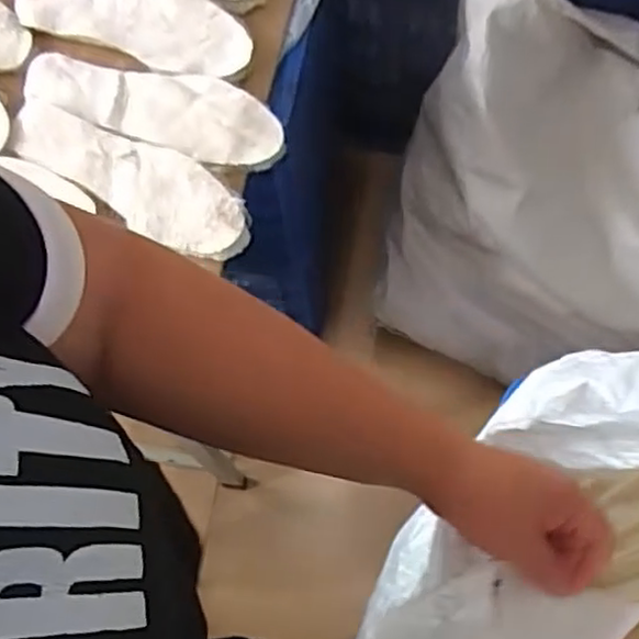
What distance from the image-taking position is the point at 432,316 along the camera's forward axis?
4.043 ft

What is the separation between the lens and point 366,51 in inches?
51.36

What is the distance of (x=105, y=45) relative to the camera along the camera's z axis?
909 millimetres

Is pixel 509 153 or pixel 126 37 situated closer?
pixel 126 37

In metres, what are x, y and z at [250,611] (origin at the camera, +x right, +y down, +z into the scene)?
(-0.122, 0.516, 1.223)

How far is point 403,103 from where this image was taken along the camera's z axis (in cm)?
137.7

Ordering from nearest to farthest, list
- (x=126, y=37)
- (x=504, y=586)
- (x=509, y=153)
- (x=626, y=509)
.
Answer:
1. (x=504, y=586)
2. (x=626, y=509)
3. (x=126, y=37)
4. (x=509, y=153)

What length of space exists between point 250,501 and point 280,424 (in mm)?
943

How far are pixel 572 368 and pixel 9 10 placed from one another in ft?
2.441

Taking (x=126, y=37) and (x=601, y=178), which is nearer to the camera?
(x=126, y=37)

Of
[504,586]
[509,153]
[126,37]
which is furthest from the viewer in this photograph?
[509,153]

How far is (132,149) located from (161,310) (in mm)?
487

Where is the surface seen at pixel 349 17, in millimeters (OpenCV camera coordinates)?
(56, -448, 1252)

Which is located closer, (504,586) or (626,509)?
(504,586)

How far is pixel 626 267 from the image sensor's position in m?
1.073

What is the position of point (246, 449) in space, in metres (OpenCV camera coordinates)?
(-0.043, 0.080, 0.434)

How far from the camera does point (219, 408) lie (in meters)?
0.412

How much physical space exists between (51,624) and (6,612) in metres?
0.017

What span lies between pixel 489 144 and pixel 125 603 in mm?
860

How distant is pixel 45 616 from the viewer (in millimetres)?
254

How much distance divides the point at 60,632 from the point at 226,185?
0.647m

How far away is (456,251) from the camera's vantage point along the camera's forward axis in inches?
44.56

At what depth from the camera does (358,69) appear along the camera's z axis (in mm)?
1340
